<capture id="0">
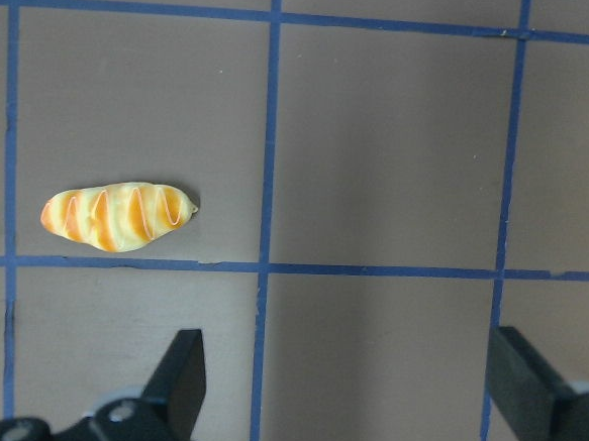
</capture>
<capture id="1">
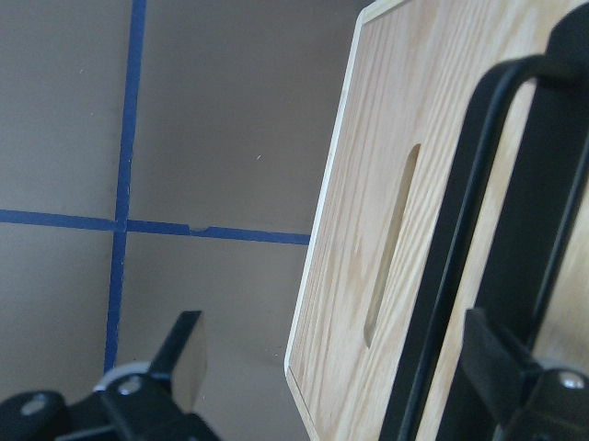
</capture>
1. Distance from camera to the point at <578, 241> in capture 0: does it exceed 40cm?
Yes.
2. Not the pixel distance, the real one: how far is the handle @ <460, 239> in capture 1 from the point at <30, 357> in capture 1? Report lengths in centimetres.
The distance is about 37.3cm.
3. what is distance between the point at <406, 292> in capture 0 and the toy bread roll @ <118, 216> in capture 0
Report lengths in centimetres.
They're about 28.4cm apart.
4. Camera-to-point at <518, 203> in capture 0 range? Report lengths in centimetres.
47.1cm.
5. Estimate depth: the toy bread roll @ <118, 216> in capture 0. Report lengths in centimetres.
42.2cm or so.
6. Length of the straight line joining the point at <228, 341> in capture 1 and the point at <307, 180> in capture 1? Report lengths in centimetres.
That's roughly 16.6cm.
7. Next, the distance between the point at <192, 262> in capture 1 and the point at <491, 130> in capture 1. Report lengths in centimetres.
My estimate is 29.7cm.
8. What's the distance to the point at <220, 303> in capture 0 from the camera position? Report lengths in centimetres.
The point at <220, 303> in capture 0 sits about 46.9cm away.
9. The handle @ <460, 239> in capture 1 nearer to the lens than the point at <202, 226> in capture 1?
Yes.
